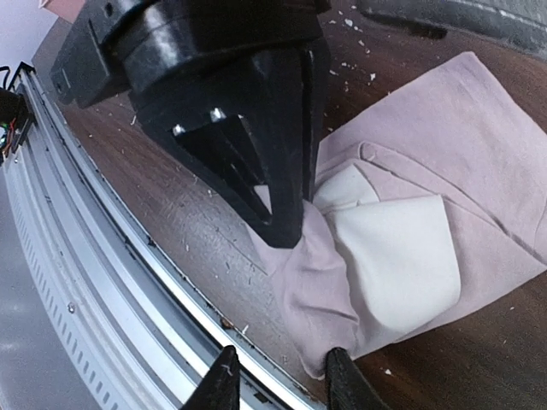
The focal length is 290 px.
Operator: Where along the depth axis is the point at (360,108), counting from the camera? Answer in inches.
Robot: 5.6
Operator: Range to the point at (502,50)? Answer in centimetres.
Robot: 11.6
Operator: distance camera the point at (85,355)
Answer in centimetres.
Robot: 18.5
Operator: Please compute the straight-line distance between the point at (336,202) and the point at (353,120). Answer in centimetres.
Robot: 4.5
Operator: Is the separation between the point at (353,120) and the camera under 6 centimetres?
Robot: no
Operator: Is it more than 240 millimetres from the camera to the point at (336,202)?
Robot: no
